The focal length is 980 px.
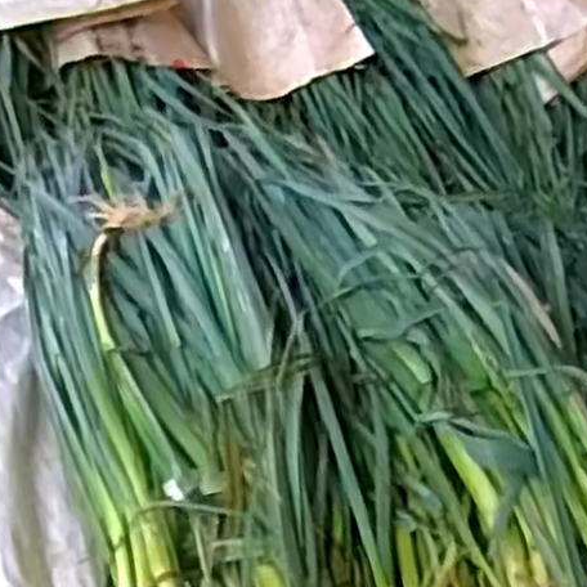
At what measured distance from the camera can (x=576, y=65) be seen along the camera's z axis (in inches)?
55.76

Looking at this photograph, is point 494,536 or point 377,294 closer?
point 494,536

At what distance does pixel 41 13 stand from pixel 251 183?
41.0 centimetres

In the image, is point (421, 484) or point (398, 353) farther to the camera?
point (398, 353)

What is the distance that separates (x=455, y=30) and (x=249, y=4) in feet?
1.053

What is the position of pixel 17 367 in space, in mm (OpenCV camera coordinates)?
(-208, 56, 727)

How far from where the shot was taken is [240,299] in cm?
73.4

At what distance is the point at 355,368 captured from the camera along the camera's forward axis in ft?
2.357

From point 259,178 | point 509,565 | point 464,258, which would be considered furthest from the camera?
point 259,178

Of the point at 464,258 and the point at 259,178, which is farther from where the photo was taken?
the point at 259,178

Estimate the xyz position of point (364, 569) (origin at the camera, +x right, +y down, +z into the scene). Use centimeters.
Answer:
(4.2, 16.4, 57.1)

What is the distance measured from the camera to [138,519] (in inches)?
23.14

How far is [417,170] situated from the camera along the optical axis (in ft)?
4.181

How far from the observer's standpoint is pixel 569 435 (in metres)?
0.656

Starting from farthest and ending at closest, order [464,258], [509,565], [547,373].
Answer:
[464,258] → [547,373] → [509,565]

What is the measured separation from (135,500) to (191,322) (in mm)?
166

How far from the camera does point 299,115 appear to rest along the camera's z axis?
130.9 centimetres

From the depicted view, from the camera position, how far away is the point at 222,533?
1.891ft

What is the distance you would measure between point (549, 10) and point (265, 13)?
42.6 cm

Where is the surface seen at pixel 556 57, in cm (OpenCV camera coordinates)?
(37.3, -33.4, 142.2)

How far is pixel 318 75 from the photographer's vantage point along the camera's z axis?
1.302 metres

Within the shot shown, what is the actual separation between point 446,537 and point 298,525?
108 millimetres

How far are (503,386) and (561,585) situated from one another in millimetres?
140
